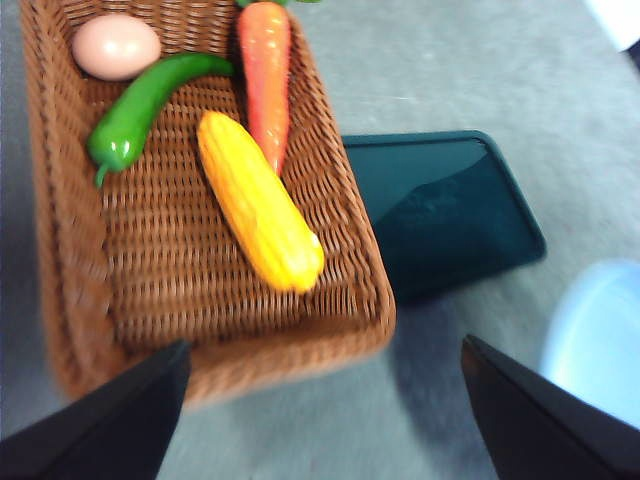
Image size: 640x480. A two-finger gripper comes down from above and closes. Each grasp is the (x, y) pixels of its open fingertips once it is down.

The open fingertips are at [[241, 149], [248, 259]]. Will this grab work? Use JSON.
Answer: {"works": false, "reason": "too_narrow"}

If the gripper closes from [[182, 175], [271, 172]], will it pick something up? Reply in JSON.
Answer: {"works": true}

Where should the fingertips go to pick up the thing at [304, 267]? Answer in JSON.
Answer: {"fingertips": [[196, 230], [291, 189]]}

